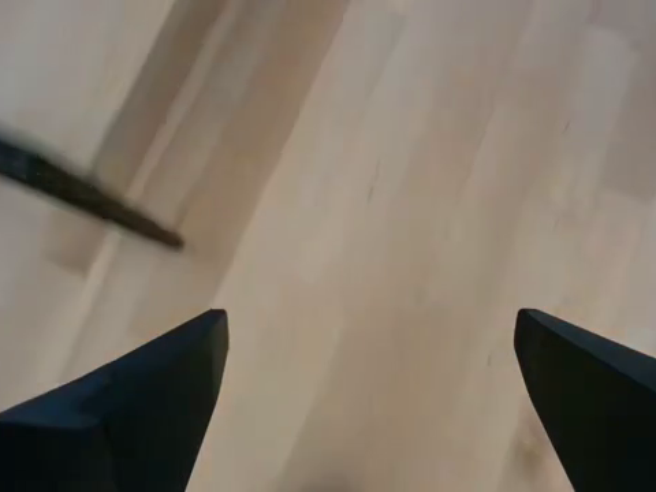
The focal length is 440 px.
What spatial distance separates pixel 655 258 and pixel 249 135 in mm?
331

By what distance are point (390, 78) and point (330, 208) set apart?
0.12 m

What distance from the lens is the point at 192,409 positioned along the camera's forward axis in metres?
0.09

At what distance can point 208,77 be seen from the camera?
1.156 ft

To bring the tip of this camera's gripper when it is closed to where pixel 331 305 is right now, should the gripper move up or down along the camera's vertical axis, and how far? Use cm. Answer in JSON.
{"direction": "down", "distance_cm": 2.4}

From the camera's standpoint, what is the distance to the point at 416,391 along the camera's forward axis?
32.2 cm

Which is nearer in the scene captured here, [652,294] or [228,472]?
[228,472]

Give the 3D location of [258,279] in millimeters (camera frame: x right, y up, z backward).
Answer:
(-52, -25, -330)

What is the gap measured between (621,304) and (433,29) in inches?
10.36

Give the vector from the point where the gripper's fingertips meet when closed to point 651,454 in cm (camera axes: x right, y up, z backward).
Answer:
(3.9, -1.1, 4.4)

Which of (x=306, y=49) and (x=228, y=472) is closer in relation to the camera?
(x=228, y=472)

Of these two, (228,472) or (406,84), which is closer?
(228,472)

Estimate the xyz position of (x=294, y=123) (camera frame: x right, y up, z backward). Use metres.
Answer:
(-0.026, 0.096, -0.349)

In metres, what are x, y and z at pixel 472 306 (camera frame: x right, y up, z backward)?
(0.108, -0.046, -0.332)

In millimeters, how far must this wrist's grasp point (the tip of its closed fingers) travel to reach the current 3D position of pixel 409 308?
229

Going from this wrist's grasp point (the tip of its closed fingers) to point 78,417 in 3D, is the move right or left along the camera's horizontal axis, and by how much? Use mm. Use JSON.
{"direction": "left", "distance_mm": 42}

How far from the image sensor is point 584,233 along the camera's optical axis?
344 mm

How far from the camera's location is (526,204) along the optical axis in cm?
34.6

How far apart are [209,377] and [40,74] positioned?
1.193ft

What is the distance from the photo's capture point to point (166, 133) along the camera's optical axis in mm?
344

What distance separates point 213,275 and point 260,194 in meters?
0.07

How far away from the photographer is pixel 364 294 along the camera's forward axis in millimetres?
331

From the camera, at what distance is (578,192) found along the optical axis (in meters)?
0.35

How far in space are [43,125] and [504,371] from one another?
400mm

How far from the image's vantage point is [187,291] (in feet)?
1.07
